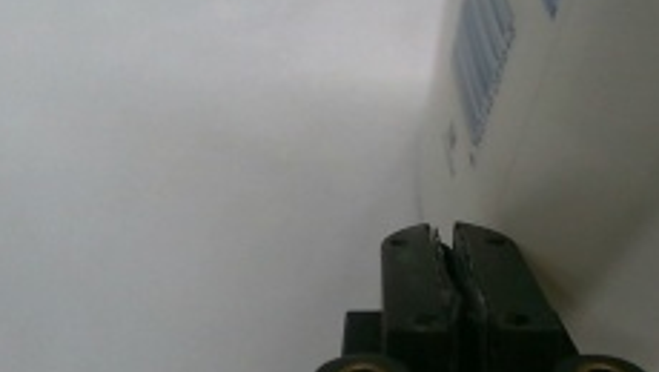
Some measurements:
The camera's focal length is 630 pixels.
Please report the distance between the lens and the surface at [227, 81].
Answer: In this image, the depth of the surface at [227, 81] is roughly 18.2 centimeters.
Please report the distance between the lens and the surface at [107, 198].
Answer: In this image, the depth of the surface at [107, 198] is roughly 16.2 centimeters.
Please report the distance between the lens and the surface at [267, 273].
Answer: In this image, the depth of the surface at [267, 273] is roughly 14.9 centimeters.
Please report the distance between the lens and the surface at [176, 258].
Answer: In this image, the depth of the surface at [176, 258] is roughly 15.2 centimeters.
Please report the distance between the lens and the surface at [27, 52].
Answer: In this image, the depth of the surface at [27, 52] is roughly 19.2 centimeters.
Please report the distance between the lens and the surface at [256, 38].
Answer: In this image, the depth of the surface at [256, 38] is roughly 19.1 centimeters.
